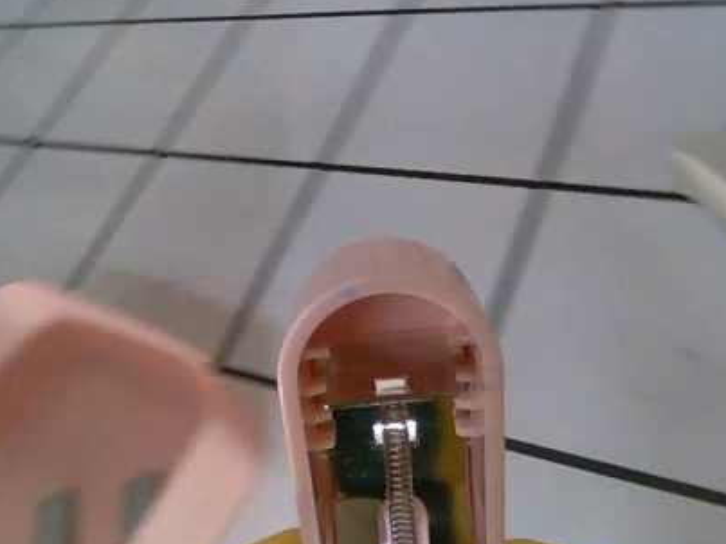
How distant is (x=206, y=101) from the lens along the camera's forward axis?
0.377 metres

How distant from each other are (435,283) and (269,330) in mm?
211

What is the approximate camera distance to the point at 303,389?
70mm

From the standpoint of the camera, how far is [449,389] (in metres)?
0.074

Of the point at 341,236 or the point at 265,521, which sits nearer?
the point at 265,521

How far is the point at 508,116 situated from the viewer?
0.292 m

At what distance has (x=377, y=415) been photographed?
0.075m

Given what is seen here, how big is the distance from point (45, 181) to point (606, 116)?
0.944 feet

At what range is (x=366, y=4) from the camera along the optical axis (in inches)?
14.69

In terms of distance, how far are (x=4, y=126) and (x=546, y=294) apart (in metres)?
0.354

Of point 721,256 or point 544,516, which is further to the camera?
point 721,256

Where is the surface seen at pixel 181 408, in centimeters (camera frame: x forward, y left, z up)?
(26.6, 6.8, -5.1)

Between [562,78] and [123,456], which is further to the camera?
[562,78]

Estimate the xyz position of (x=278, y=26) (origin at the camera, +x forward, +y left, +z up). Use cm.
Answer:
(39.1, 4.5, 13.1)

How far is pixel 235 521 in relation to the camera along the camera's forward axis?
0.763 feet

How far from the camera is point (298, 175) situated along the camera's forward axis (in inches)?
12.52

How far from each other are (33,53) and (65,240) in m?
0.192

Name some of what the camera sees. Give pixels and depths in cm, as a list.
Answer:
- pink stapler (395, 415): 7.4 cm
